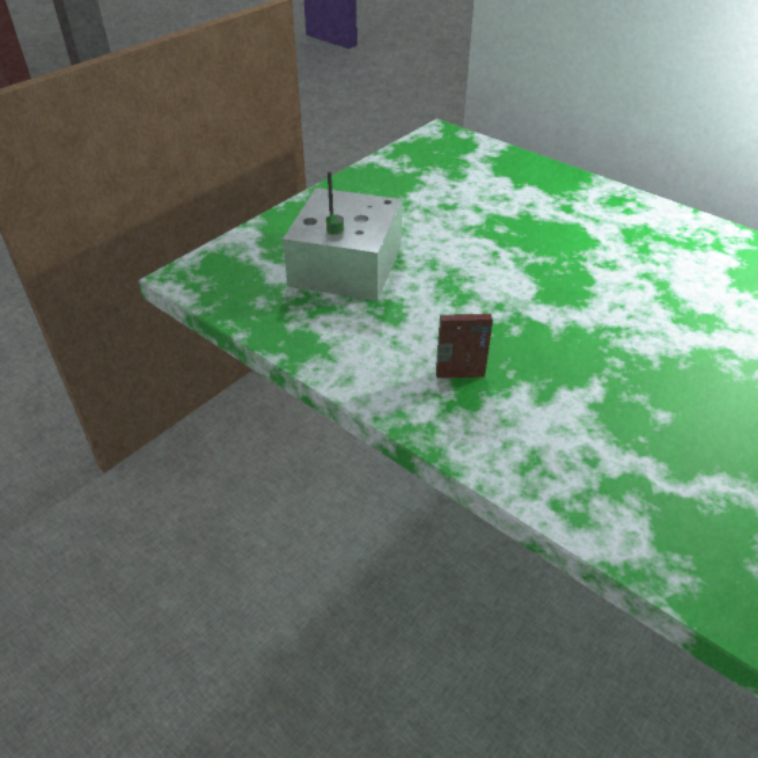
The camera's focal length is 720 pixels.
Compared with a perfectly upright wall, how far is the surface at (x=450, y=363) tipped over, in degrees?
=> ~0 degrees
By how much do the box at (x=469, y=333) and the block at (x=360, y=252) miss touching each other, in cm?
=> ~13.5 cm
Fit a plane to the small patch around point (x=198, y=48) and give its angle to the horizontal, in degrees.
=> ~90 degrees
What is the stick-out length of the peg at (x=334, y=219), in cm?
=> ~1.4 cm
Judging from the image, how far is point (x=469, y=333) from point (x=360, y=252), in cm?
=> ~17.3 cm
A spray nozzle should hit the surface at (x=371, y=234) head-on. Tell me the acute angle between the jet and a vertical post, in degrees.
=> ~0 degrees
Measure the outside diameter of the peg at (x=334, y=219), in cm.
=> ~2.1 cm
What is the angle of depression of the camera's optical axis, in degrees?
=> ~44 degrees
